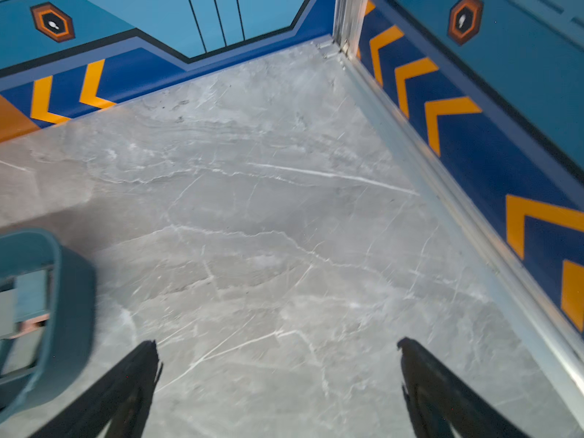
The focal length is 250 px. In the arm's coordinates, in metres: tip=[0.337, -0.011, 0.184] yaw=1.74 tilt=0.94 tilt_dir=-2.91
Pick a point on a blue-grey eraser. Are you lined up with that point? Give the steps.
Blue-grey eraser: pixel (29, 283)
Spot straight below the gripper: (293, 351)
Error right in the picture ≈ -0.278 m
Error up in the picture ≈ 0.056 m
Picture right, in the arm's axes = (cos(yaw), sin(yaw)) = (cos(1.74), sin(1.74)) = (-0.168, 0.986)
Picture up, in the arm's axes = (-sin(yaw), cos(yaw)) = (-0.986, -0.168)
Move = error right × picture right + error up × picture up = -0.278 × (-0.168, 0.986) + 0.056 × (-0.986, -0.168) = (-0.009, -0.284) m
Goal = tip + move = (0.337, -0.011) + (-0.009, -0.284) = (0.328, -0.295) m
Length of the move = √((-0.009)² + (-0.284)²) = 0.284 m
Lined up (within 0.02 m)? 0.284 ≥ 0.02, so no
